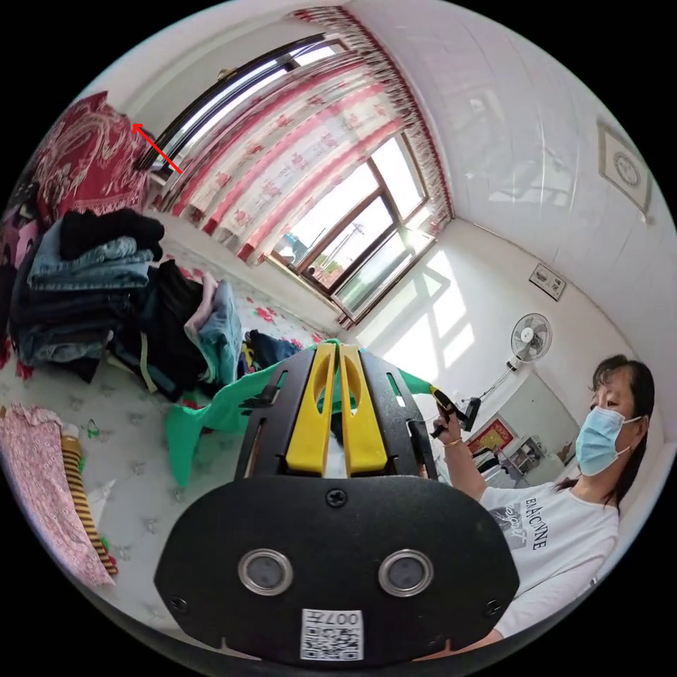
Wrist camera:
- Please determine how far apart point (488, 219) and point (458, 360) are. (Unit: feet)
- Looks like 6.5 feet.
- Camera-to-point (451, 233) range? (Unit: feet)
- The depth is 7.9 feet.
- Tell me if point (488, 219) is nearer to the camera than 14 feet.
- yes
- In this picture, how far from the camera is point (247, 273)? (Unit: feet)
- The depth is 5.7 feet.
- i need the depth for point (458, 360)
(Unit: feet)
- Maybe 6.7 feet.
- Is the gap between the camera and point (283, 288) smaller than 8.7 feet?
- yes
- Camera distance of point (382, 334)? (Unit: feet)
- Its depth is about 8.7 feet.
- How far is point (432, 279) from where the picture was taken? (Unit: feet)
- Around 8.0 feet.
